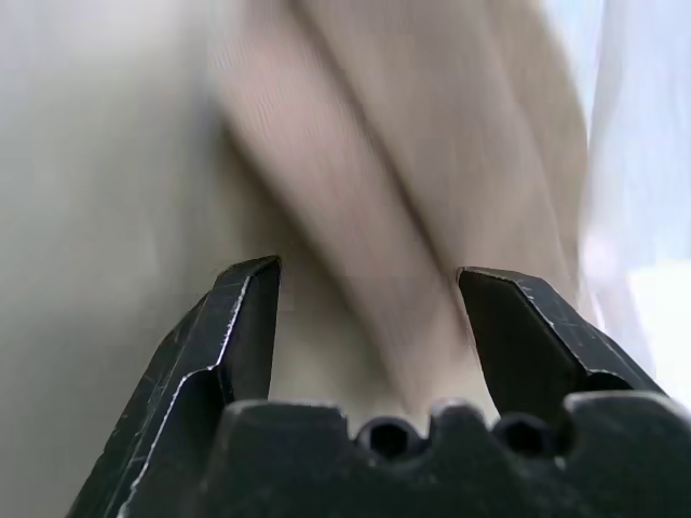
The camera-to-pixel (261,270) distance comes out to eight centimetres.
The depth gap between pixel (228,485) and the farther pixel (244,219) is four centimetres.
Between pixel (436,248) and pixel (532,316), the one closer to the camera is pixel (532,316).
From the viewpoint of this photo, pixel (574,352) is six centimetres away.
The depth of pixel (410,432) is six centimetres.
